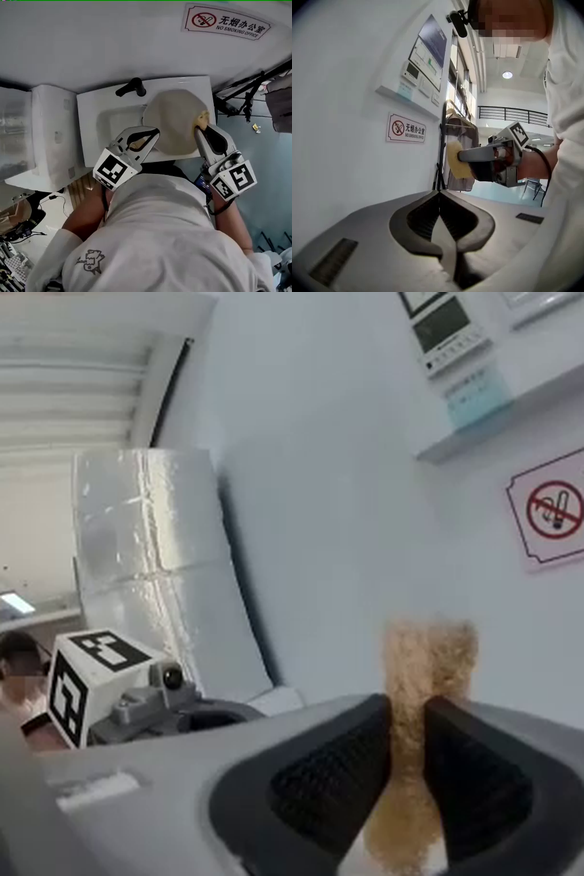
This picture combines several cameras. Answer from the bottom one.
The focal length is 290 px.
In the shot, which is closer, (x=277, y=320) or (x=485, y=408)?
(x=485, y=408)

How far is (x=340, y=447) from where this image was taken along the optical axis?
18.43 inches

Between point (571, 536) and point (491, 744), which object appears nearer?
point (491, 744)

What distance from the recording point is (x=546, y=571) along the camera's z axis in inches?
9.25

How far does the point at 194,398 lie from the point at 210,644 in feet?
3.157

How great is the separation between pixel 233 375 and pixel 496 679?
1001mm

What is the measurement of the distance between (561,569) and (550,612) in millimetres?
53

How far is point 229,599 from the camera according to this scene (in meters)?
0.788

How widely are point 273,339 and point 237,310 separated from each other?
0.359 m

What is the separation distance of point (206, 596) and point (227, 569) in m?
0.090

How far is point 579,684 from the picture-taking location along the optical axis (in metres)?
0.217

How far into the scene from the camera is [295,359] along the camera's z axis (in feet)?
1.766

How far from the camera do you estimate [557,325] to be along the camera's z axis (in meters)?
0.129

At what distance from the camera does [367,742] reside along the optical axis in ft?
0.296

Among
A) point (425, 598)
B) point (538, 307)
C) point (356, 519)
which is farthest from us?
point (356, 519)

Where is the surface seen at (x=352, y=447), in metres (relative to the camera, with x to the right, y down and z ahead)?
(0.089, -0.227, 0.446)

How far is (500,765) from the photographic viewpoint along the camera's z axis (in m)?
0.055

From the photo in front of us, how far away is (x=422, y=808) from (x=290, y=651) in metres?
0.628

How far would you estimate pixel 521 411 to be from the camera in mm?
208

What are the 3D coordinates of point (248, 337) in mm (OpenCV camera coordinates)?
(-181, -678, 700)

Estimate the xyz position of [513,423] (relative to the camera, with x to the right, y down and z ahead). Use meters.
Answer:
(0.236, -0.184, 0.228)

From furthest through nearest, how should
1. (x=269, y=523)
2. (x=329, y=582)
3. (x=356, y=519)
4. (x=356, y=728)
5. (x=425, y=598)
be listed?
1. (x=269, y=523)
2. (x=329, y=582)
3. (x=356, y=519)
4. (x=425, y=598)
5. (x=356, y=728)

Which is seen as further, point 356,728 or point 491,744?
point 356,728
